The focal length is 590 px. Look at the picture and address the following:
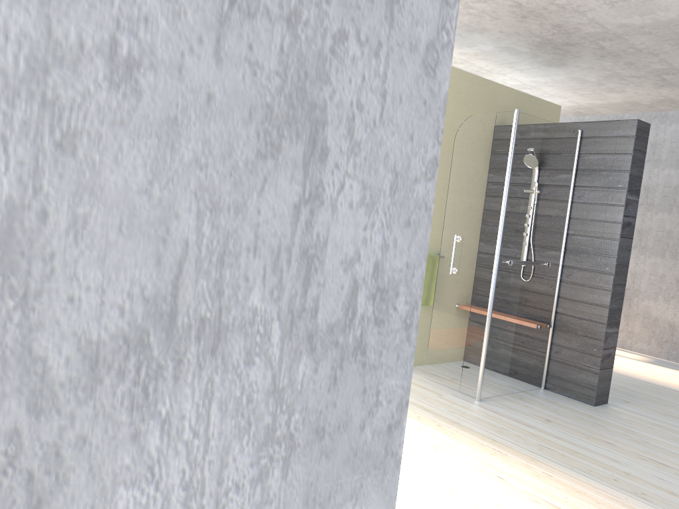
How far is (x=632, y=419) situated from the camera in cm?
422

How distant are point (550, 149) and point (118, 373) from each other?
4522 millimetres

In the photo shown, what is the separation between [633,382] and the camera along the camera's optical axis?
532 centimetres

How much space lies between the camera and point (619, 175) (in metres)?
4.34

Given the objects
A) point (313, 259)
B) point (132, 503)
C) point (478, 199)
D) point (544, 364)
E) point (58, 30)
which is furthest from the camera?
point (544, 364)

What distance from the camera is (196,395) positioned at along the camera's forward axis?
222 mm

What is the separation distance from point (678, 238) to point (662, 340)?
1143 millimetres

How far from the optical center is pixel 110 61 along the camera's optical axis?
188 millimetres

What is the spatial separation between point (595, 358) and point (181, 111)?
187 inches

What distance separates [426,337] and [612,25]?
2.77 meters

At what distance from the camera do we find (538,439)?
3.59m

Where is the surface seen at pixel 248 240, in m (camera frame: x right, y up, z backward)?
(-0.04, 0.01, -0.23)

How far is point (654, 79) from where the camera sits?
543 cm

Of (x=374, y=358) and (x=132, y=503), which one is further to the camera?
(x=374, y=358)

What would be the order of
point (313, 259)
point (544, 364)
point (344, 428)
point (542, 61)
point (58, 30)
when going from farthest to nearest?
point (542, 61), point (544, 364), point (344, 428), point (313, 259), point (58, 30)

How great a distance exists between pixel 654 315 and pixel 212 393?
7399 mm

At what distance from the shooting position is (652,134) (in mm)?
6749

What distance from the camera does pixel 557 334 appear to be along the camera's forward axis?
184 inches

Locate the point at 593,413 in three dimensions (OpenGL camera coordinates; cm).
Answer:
(183, -115, -424)

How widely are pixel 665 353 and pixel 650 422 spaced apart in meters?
2.75

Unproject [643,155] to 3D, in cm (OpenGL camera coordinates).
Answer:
(226, 74, -437)

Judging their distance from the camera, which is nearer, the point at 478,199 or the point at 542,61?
the point at 478,199

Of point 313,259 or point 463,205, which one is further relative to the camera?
point 463,205
